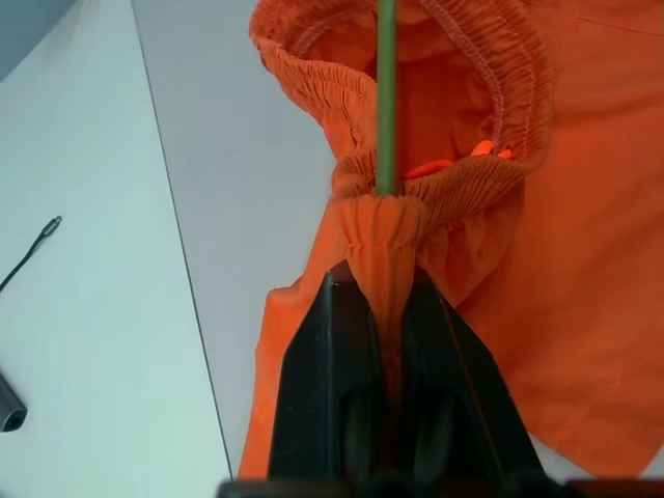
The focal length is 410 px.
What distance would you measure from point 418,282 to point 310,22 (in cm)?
11.4

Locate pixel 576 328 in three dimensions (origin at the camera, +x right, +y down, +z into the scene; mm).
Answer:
(115, 37, 187)

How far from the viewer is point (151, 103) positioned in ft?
1.369

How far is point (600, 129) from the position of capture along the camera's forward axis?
8.18 inches

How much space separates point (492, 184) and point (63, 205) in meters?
0.477

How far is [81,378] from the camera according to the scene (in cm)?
36.4

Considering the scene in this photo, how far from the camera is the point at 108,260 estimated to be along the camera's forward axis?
38.6 centimetres

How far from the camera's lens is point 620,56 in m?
0.213

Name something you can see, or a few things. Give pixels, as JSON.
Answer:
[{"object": "wire hanger", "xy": [387, 94]}]

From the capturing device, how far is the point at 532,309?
19.5 cm

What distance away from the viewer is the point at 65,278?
1.351ft

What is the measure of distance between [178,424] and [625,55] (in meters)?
0.364

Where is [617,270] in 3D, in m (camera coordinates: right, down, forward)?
(0.135, 0.010, 0.189)

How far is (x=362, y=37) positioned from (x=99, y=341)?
348mm

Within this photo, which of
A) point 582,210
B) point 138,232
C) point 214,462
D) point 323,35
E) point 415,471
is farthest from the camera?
point 138,232

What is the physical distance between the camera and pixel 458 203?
10.5cm

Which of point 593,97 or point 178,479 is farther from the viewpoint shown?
point 178,479

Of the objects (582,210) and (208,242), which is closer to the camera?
(582,210)
